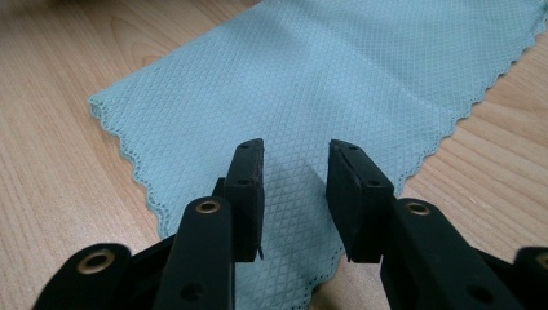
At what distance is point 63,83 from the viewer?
0.144 meters

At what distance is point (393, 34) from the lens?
0.161 meters

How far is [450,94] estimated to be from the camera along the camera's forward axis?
0.452 ft

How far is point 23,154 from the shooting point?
0.122 metres

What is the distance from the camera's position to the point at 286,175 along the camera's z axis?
104 mm

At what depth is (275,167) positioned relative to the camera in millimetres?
107

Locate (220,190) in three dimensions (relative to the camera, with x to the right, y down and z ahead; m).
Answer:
(-0.015, 0.010, 0.079)

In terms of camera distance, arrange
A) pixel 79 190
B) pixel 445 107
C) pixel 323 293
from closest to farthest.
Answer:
pixel 323 293, pixel 79 190, pixel 445 107

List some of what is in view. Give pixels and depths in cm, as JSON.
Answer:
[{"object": "scalloped hem", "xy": [138, 172], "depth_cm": 11.7}]

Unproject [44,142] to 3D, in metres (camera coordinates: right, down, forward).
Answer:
(-0.103, -0.005, 0.125)

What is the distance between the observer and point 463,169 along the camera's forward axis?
0.117 metres

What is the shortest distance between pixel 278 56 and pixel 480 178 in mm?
110

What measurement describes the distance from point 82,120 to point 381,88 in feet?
0.477

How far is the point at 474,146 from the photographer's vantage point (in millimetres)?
123

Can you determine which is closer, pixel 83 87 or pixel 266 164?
pixel 266 164

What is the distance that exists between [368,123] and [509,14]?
13.0 cm

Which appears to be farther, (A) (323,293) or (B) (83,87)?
(B) (83,87)

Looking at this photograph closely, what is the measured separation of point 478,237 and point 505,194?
2.4 centimetres
